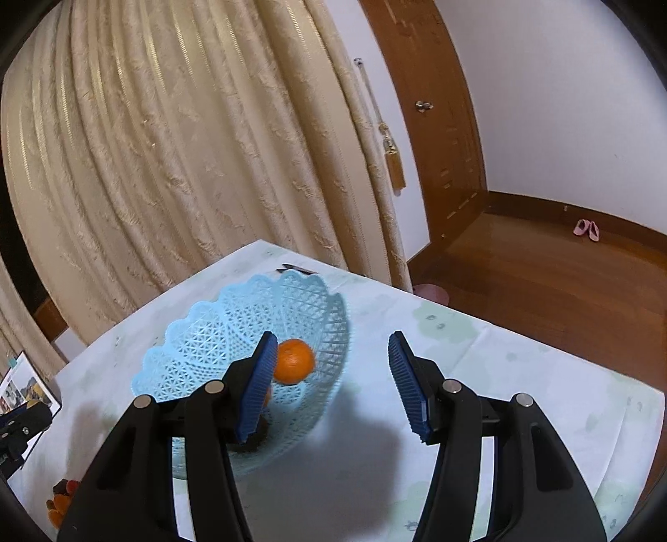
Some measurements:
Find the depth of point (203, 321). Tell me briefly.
Somewhere near 25.6 centimetres.
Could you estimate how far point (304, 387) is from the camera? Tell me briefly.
That's 19.0 centimetres.
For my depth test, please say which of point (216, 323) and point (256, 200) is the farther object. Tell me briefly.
Farther: point (256, 200)
